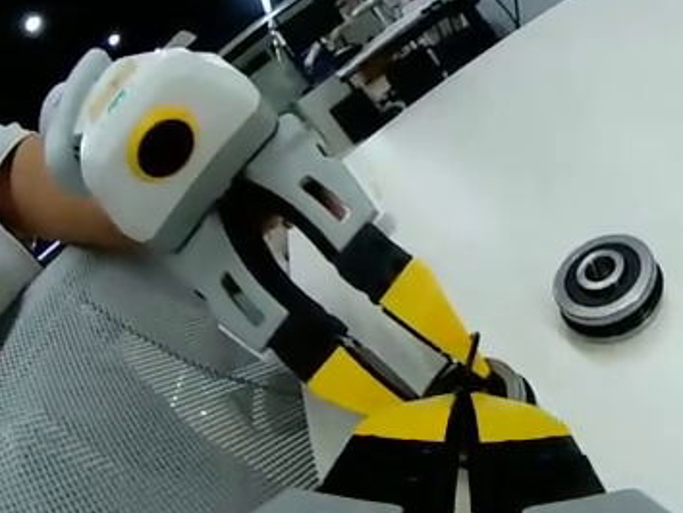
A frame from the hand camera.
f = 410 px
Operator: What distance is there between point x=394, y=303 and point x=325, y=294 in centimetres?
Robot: I'd say 18.0 centimetres.
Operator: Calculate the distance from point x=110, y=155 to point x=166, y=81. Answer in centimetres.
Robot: Approximately 3.1 centimetres.
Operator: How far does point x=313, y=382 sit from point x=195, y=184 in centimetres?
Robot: 8.4 centimetres or so.
